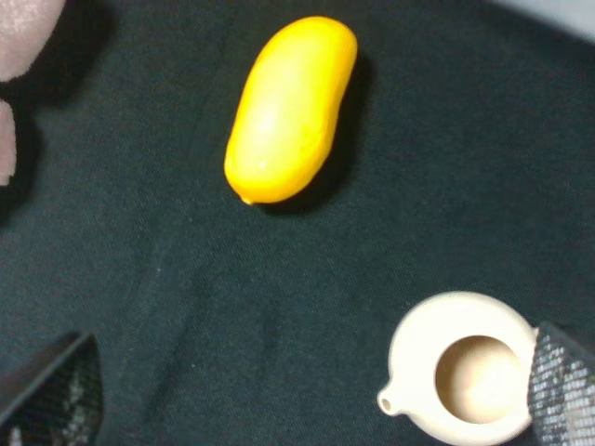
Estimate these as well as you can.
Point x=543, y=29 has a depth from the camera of 378 millimeters.
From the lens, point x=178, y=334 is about 376 millimeters away.
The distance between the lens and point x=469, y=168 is 375 millimeters.
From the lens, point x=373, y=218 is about 375 millimeters away.
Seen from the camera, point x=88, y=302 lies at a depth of 379 millimeters.
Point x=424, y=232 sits 374 millimeters from the camera.
